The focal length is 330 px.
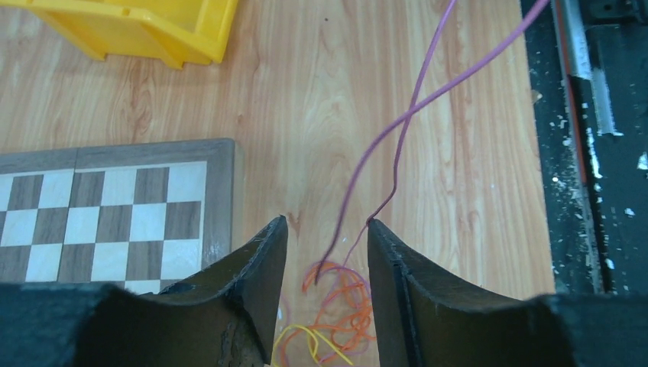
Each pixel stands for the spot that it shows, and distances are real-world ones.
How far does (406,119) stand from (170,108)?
226mm

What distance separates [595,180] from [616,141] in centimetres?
3.8

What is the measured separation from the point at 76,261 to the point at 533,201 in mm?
374

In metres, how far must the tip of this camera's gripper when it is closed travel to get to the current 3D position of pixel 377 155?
0.15

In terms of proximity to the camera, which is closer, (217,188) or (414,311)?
(414,311)

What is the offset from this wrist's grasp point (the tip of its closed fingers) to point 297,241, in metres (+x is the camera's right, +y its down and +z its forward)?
(-0.026, 0.029, 0.127)

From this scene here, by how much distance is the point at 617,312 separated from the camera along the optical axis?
33 mm

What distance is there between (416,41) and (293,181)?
6.89 inches

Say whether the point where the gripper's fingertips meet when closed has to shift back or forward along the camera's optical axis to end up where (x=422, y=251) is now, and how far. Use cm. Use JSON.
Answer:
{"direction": "forward", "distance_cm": 11.5}

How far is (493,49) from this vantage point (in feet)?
0.98

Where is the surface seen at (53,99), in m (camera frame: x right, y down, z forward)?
(-0.286, -0.090, 0.337)

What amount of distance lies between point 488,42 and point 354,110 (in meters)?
0.14

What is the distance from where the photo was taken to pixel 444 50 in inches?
11.96

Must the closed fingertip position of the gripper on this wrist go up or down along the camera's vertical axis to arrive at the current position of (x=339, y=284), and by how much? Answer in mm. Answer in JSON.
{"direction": "down", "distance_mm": 61}

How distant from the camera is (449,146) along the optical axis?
282mm

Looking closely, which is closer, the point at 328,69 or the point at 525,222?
the point at 525,222

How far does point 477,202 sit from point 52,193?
362 millimetres

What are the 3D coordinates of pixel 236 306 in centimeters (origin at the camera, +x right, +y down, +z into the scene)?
(-1.9, 2.4, 6.6)

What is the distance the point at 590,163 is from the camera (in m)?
0.27

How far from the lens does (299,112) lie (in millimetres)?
304

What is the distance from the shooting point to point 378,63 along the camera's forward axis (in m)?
0.31

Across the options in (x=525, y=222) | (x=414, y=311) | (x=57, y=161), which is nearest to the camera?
(x=414, y=311)

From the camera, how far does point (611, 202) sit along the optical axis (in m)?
0.26

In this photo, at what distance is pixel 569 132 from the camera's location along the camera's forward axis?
11.10 inches

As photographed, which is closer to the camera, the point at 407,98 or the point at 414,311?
the point at 414,311

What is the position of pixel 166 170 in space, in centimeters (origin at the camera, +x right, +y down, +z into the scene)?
(-13.8, -1.4, 27.7)

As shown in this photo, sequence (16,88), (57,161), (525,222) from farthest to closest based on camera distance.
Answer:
(16,88), (57,161), (525,222)
